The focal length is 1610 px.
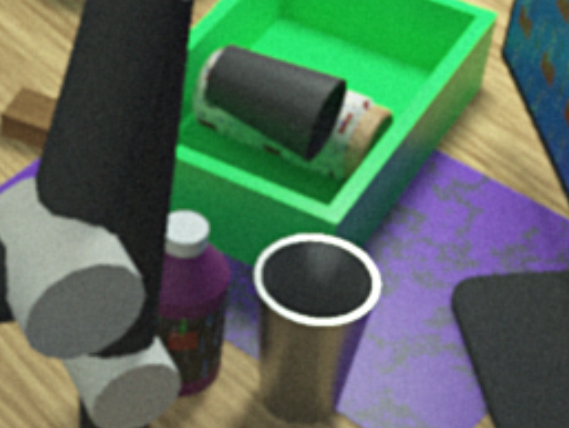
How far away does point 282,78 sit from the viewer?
1201mm

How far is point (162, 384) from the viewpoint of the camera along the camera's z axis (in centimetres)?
93.7

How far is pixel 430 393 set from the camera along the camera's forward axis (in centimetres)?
114.5

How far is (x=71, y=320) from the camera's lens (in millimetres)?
696

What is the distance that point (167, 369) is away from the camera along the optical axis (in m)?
0.929

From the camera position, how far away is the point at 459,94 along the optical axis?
1344 mm

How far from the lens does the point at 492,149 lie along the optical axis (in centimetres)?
134.8

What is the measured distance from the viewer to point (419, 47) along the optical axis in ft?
4.591
